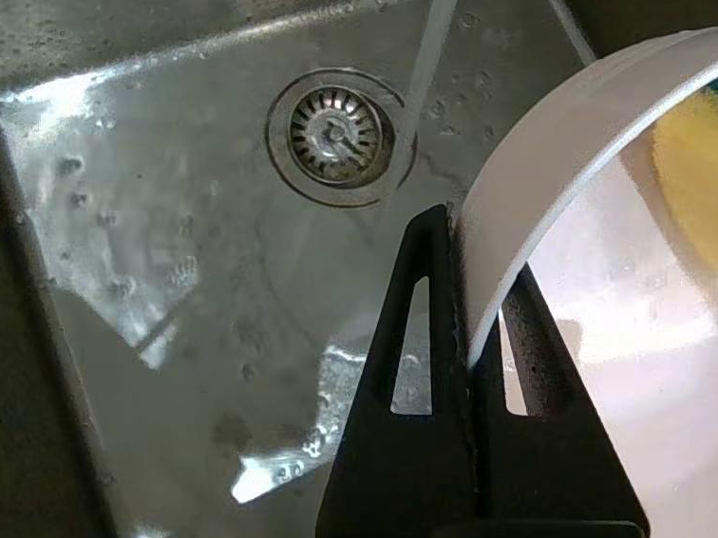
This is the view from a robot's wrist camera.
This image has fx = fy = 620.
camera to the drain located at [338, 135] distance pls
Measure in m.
0.492 meters
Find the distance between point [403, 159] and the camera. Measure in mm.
491 millimeters
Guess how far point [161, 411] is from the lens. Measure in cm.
42.2 centimeters
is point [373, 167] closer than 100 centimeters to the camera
Yes
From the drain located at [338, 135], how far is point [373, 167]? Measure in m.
0.039 meters
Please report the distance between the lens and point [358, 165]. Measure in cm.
48.7 centimeters
